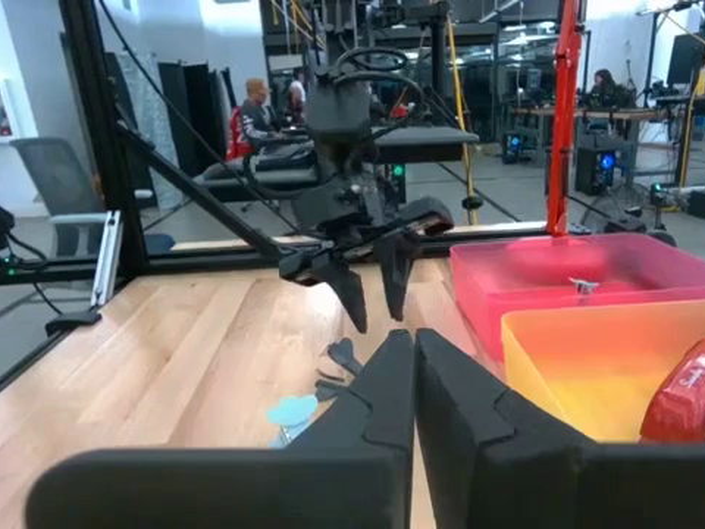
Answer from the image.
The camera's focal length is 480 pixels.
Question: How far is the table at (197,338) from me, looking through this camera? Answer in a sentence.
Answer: Relative to the camera, the table at (197,338) sits at a depth of 21.5 inches.

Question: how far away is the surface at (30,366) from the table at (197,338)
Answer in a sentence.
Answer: The Euclidean distance from the table at (197,338) to the surface at (30,366) measures 6.7 inches.

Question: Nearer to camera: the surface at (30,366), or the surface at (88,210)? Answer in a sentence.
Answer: In the depth comparison of the surface at (30,366) and the surface at (88,210), the closer one is the surface at (30,366).

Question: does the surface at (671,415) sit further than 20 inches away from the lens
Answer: No.

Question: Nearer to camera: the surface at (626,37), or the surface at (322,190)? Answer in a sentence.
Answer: Of the surface at (626,37) and the surface at (322,190), the shallower in depth is the surface at (322,190).

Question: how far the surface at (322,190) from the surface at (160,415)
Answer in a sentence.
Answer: The real-world distance between the surface at (322,190) and the surface at (160,415) is approximately 9.5 inches.

